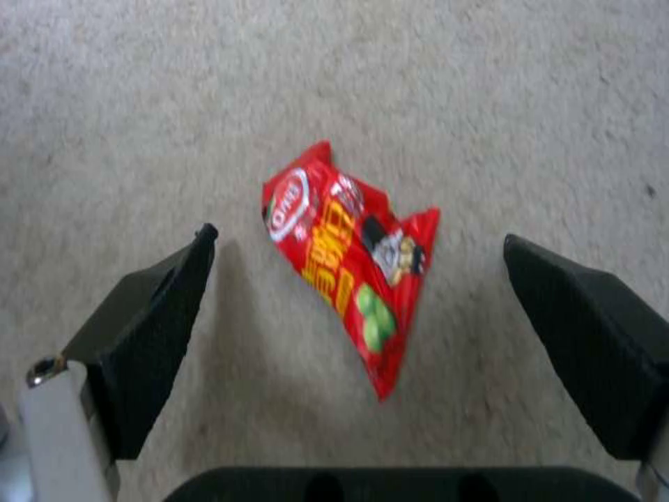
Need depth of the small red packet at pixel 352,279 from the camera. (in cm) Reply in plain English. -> The small red packet at pixel 352,279 lies at roughly 11.1 centimetres from the camera.
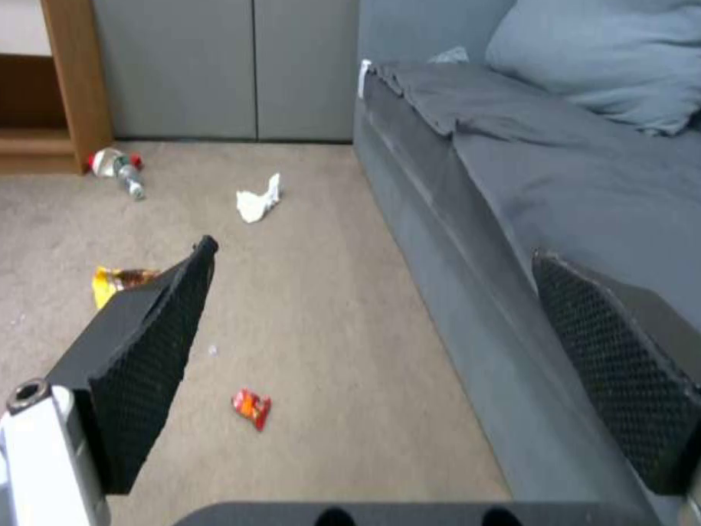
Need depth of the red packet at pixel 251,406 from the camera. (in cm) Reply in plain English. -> The red packet at pixel 251,406 lies at roughly 55.8 centimetres from the camera.
